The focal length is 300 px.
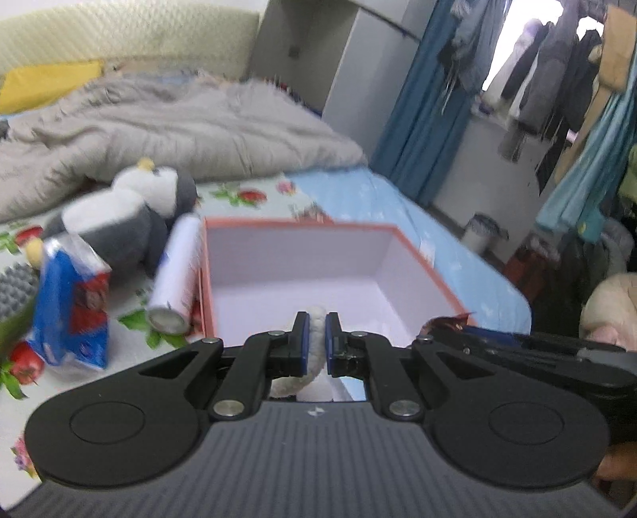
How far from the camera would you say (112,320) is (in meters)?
0.321

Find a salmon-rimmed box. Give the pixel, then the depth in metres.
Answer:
(302, 224), 0.417 metres

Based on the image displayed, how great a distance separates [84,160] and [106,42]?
4.446 feet

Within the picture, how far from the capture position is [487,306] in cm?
57.5

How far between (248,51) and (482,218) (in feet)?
6.593

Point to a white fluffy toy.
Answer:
(292, 385)

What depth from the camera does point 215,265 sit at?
1.314 feet

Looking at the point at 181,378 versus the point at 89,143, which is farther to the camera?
the point at 89,143

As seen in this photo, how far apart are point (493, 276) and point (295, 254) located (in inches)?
22.50

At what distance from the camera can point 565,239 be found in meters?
1.441

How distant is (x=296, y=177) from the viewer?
788 millimetres

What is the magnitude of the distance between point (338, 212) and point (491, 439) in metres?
0.679

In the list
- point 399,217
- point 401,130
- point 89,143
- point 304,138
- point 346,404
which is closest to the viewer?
point 346,404

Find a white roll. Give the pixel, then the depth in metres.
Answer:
[177,271], 0.362 metres

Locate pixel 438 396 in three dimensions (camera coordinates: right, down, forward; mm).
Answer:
(31, 38, 66)

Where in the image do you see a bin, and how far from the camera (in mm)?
(479,234), 1876 mm

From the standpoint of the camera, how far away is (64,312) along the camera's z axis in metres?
0.221

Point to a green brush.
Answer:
[16, 295]

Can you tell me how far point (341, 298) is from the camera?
480 millimetres

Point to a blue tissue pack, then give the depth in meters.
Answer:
[71, 310], 0.234 meters

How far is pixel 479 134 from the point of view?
190.3 cm

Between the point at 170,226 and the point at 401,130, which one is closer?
the point at 170,226

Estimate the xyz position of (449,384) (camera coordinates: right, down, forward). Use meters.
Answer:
(0.033, 0.033, 0.064)
